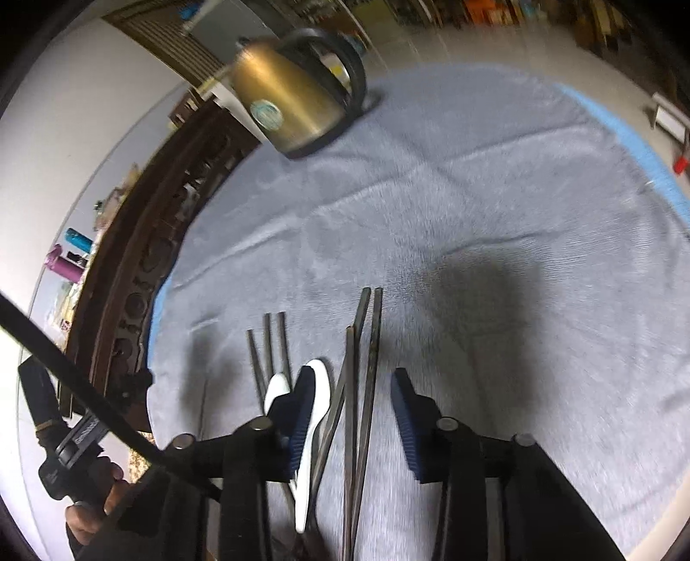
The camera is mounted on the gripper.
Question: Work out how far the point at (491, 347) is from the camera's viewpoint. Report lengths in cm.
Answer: Roughly 15.4 cm.

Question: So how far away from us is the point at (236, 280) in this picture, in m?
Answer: Roughly 0.334 m.

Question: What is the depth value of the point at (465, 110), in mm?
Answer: Roughly 240 mm.

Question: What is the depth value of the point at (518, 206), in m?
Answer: Roughly 0.173 m.

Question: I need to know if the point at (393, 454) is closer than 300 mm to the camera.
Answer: Yes.

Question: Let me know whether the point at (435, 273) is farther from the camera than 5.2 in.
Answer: Yes.

